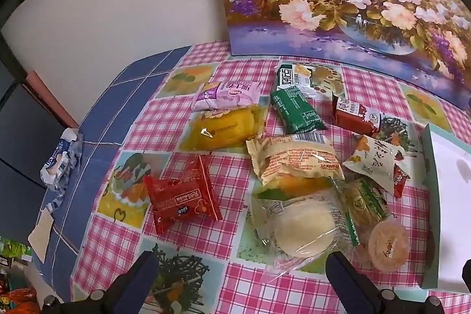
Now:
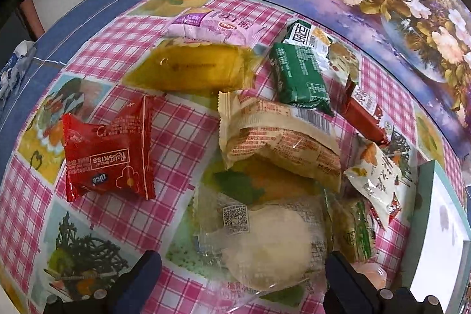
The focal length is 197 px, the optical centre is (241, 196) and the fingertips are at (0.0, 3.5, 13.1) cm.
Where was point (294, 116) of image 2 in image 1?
[294, 140]
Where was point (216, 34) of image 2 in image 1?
[230, 101]
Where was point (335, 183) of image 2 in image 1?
[339, 173]
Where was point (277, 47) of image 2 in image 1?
[273, 95]
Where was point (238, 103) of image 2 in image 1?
[259, 144]
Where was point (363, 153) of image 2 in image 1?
[357, 146]
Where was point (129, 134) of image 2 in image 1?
[196, 180]
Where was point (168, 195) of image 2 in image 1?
[231, 215]
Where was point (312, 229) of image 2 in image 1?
[331, 207]
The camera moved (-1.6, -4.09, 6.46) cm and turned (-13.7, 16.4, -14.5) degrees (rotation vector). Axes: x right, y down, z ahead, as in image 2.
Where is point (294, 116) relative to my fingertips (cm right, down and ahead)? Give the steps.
Same point in image 1: (294, 140)
Lens distortion: small
Without the rotation = (294, 140) rotated by (13.7, -16.4, 14.5) degrees = (258, 98)
Disparity in x = 258 - 294 = -36 px
Pixels from centre = 258 - 241 = 17 px
Depth = (focal length * move right - pixels from centre * move ahead) / disparity = (197 * (-1.6) - 17 * 6.46) / (-36) = (-315.2 - 109.82) / (-36) = -425.02 / (-36) = 11.8 cm
Right of the camera: about 3.5 cm
Down from the camera: about -5.2 cm
Offset = (right, down, depth) - fingertips = (3.5, -5.2, 11.8) - (0.0, 3.5, 13.1) = (3.5, -8.7, -1.3) cm
Between the fingers? no
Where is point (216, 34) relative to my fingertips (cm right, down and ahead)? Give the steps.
Same point in image 1: (230, 101)
Lens distortion: too large to triangulate
Estimated depth: about 14.4 cm
Right of the camera: about -2.5 cm
Down from the camera: about -15.9 cm
Offset = (right, down, depth) - fingertips = (-2.5, -15.9, 14.4) - (0.0, 3.5, 13.1) = (-2.5, -19.4, 1.3) cm
Between the fingers? no
